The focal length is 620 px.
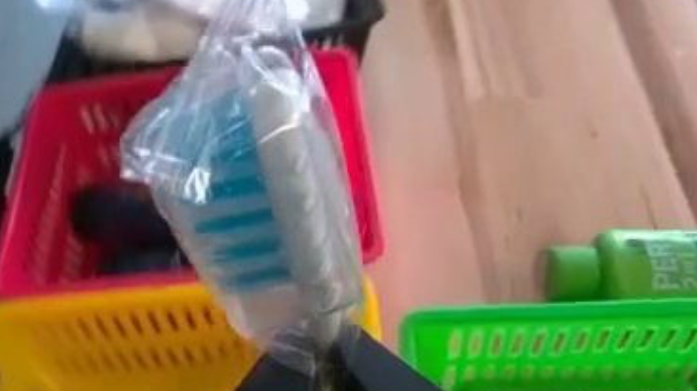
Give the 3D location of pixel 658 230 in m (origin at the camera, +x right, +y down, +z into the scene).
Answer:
(0.134, 0.016, 0.286)

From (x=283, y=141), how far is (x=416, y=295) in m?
0.198

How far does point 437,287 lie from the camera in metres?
0.272

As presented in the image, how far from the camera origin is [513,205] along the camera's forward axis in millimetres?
297

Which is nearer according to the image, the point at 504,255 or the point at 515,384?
the point at 515,384

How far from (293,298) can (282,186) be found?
0.018m

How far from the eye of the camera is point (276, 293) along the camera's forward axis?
9.0 cm

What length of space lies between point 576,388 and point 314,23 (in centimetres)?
20.1

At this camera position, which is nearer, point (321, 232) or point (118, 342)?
point (321, 232)

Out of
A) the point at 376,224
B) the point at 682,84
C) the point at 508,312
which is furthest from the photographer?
the point at 682,84

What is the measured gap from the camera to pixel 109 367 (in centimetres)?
24.7

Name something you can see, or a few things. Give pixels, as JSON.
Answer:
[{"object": "clear-wrapped toothbrush", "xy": [253, 205]}]

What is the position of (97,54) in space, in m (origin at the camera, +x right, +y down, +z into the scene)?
(-0.123, -0.070, 0.292)

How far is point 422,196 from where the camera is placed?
302 mm

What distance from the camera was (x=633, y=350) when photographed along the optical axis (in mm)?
219

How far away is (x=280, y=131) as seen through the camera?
8.2 cm

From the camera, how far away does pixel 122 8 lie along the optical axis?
0.278 m

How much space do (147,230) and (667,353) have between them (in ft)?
0.662
